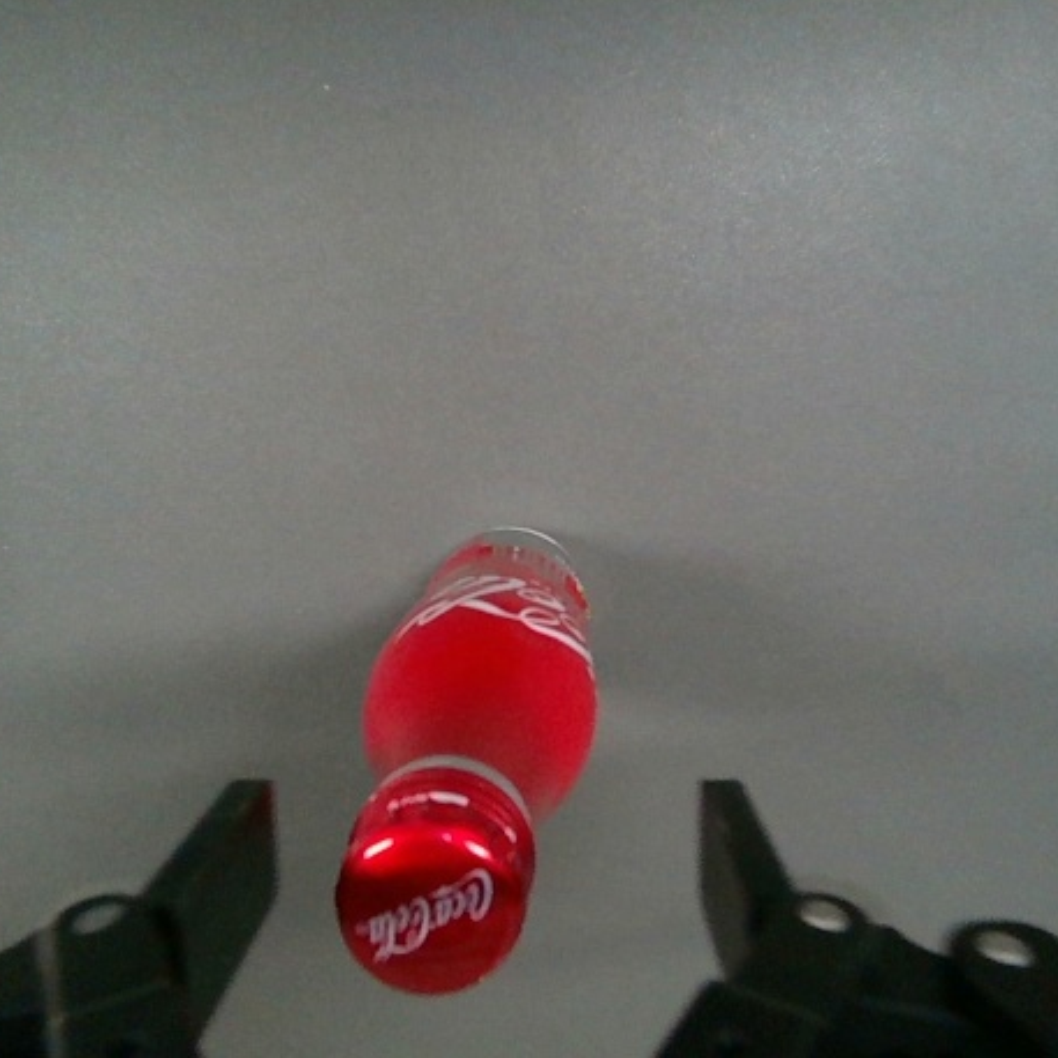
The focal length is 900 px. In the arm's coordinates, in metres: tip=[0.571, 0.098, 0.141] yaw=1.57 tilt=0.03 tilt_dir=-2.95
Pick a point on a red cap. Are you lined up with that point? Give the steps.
Red cap: pixel (441, 855)
Spot straight below the gripper: (475, 810)
Gap right in the picture ≈ -0.002 m
Gap up in the picture ≈ 0.009 m, after correcting for the viewing angle (in raw pixels, the point is below the landing spot)
Picture right, in the arm's axes = (cos(yaw), sin(yaw)) = (cos(1.57), sin(1.57)) = (0.001, 1.000)
Picture up, in the arm's axes = (-sin(yaw), cos(yaw)) = (-1.000, 0.001)
Move = gap right × picture right + gap up × picture up = -0.002 × (0.001, 1.000) + 0.009 × (-1.000, 0.001) = (-0.009, -0.002) m
New position = tip + move = (0.571, 0.098) + (-0.009, -0.002) = (0.562, 0.096) m
Distance to move = √((-0.009)² + (-0.002)²) = 0.009 m
Lined up (within 0.02 m)? 0.009 < 0.02, so yes
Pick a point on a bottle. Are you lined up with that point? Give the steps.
Bottle: pixel (482, 698)
Spot straight below the gripper: (475, 810)
Gap right in the picture ≈ 0.001 m
Gap up in the picture ≈ 0.016 m
Picture right, in the arm's axes = (cos(yaw), sin(yaw)) = (cos(1.57), sin(1.57)) = (0.001, 1.000)
Picture up, in the arm's axes = (-sin(yaw), cos(yaw)) = (-1.000, 0.001)
Move = gap right × picture right + gap up × picture up = 0.001 × (0.001, 1.000) + 0.016 × (-1.000, 0.001) = (-0.016, 0.001) m
New position = tip + move = (0.571, 0.098) + (-0.016, 0.001) = (0.555, 0.099) m
Distance to move = √((-0.016)² + 0.001²) = 0.016 m
Lined up (within 0.02 m)? 0.016 < 0.02, so yes
